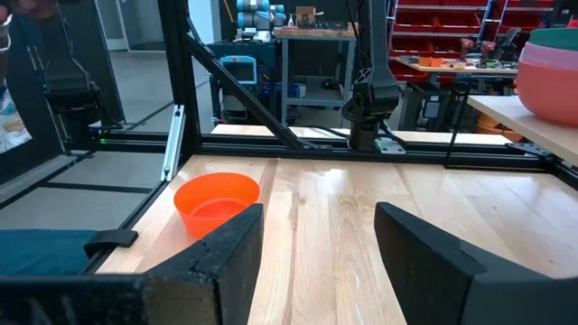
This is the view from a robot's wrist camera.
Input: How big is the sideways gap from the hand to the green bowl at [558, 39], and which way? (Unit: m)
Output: Right: 0.304 m
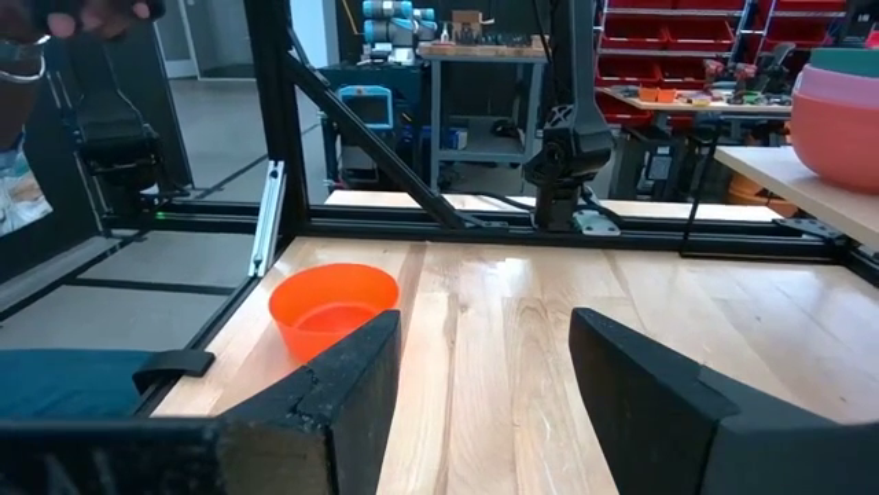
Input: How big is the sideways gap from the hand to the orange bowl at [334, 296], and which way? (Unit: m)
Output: Left: 0.119 m
